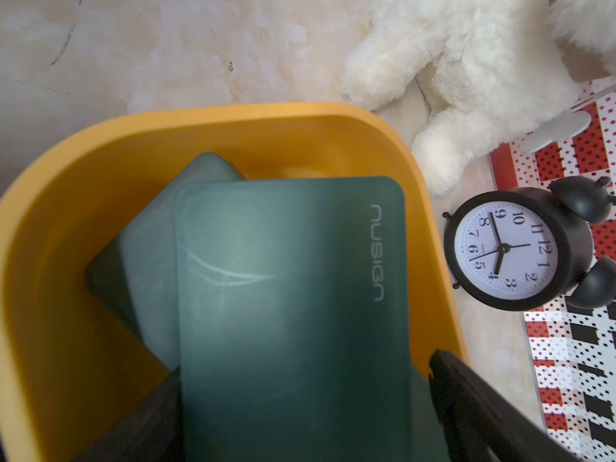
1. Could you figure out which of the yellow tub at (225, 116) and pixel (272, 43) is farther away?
pixel (272, 43)
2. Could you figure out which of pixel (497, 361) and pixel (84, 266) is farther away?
pixel (497, 361)
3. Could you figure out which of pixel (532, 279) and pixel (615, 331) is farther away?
pixel (615, 331)
